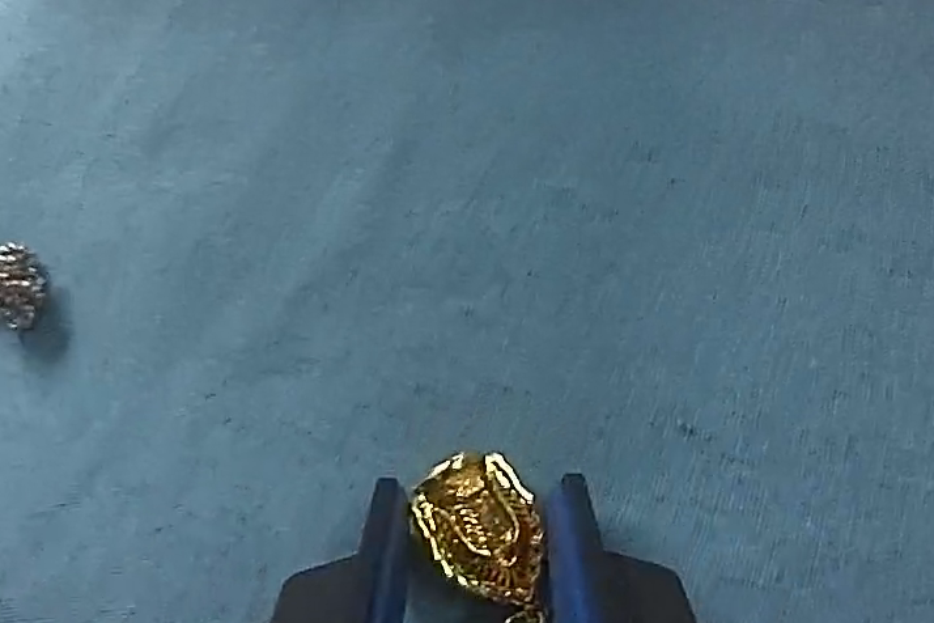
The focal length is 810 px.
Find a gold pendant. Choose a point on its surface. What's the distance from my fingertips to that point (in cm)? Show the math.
Where the fingertips would meet: at (482, 520), depth ≈ 12.9 cm
Gold pendant: at (474, 516), depth ≈ 12.2 cm
Ahead = object depth − fingertip depth = 12.2 − 12.9 = -0.7 cm
Right of the fingertips ≈ -0.1 cm
Down from the fingertips ≈ -0.3 cm
Total distance = √(ahead² + right² + down²) = √((-0.7)² + (-0.1)² + (-0.3)²) = 0.8 cm
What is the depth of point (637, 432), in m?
0.130
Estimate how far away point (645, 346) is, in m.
0.136
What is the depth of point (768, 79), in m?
0.155
